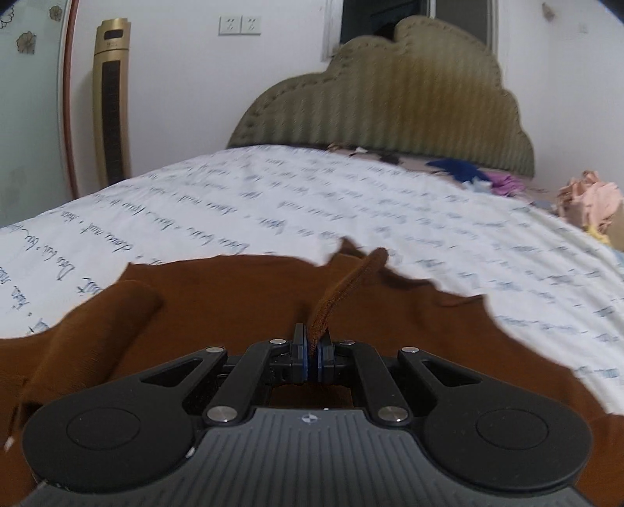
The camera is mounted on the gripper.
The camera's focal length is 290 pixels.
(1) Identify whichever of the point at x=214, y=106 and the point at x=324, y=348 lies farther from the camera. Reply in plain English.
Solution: Ranking the point at x=214, y=106 and the point at x=324, y=348 by depth, the farther comes out as the point at x=214, y=106.
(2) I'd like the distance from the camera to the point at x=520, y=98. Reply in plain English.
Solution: The point at x=520, y=98 sits 53.4in from the camera.
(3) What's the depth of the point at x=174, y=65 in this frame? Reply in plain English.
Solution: Measured from the camera, the point at x=174, y=65 is 34.4in away.
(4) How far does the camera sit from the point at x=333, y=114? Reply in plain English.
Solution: From the lens, the point at x=333, y=114 is about 44.5in away.
